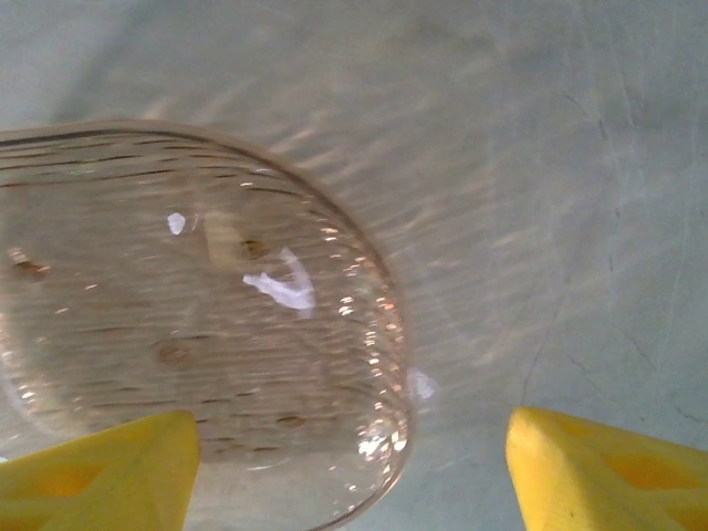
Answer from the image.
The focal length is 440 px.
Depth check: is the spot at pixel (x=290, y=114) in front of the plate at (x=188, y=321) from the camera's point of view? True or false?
true
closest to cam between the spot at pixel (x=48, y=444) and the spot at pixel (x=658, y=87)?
The spot at pixel (x=658, y=87) is nearer.
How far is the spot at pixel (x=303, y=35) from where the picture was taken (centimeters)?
Around 9.4 centimeters.
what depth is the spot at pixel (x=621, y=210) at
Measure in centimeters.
It's about 11.4 centimeters away.
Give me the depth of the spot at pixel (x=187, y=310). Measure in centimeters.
I'd say 12.6 centimeters.
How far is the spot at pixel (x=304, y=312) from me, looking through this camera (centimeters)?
Estimated at 12.7 centimeters.
